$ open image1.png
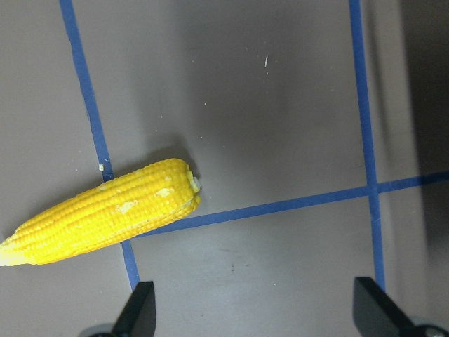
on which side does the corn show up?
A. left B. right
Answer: A
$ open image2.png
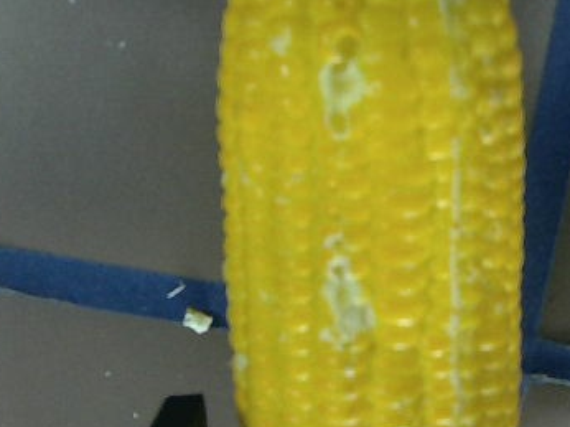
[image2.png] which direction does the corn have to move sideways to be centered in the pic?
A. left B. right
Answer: A
